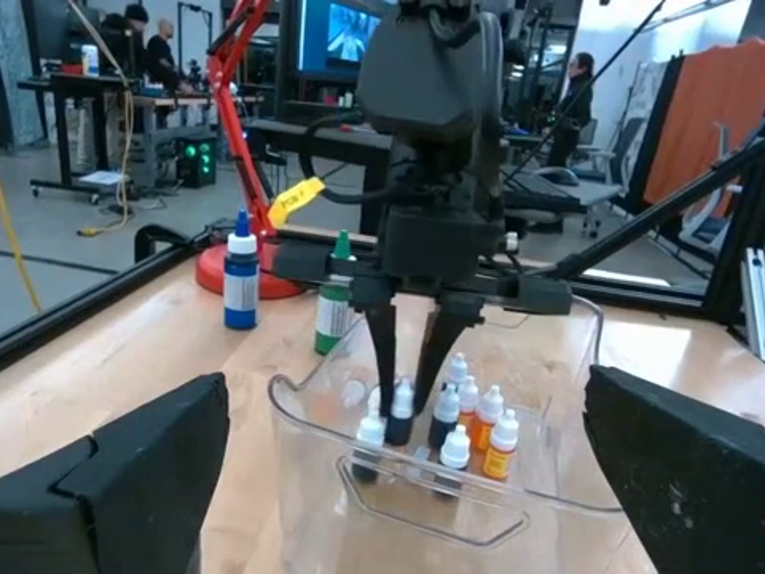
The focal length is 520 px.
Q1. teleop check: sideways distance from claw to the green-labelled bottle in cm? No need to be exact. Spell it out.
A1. Left by three centimetres

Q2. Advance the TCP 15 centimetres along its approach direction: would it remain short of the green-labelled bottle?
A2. Yes

